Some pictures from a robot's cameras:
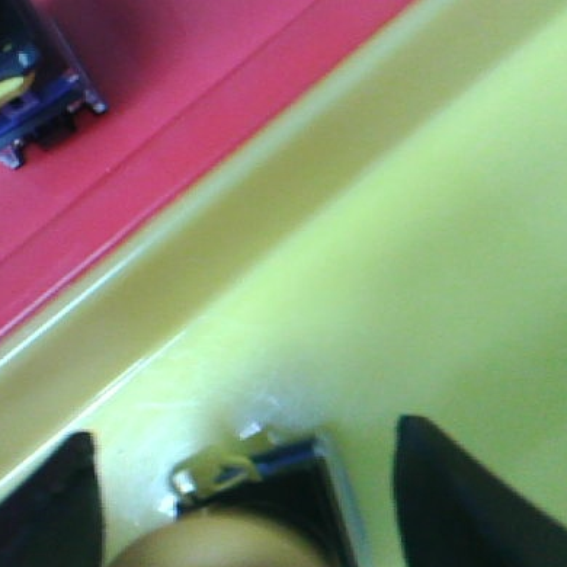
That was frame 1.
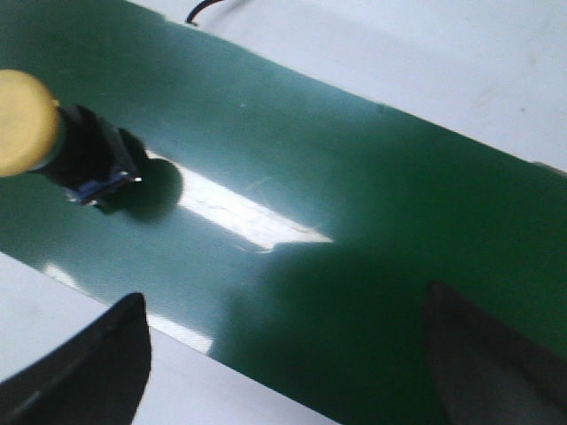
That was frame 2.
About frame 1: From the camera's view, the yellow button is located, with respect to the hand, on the left.
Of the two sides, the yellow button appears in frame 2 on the left.
